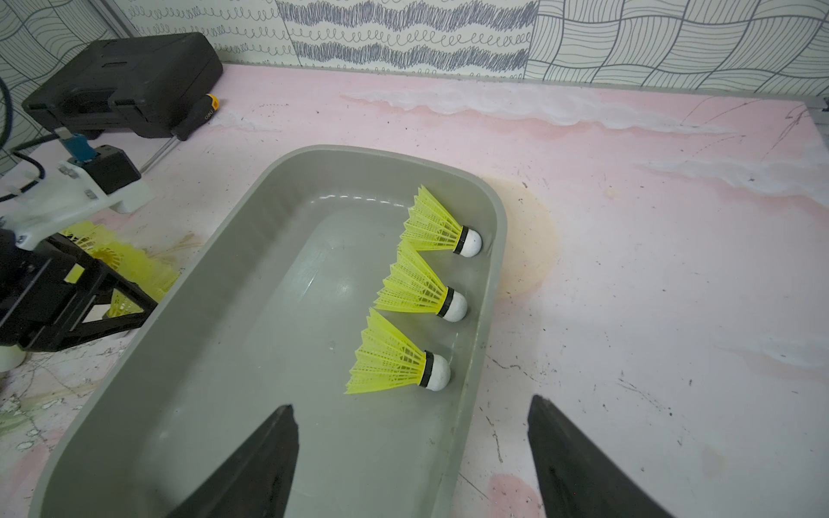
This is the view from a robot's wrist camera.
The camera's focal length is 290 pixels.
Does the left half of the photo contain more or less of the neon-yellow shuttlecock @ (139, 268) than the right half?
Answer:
more
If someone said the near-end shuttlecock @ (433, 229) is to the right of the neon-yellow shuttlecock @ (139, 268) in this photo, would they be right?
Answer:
yes
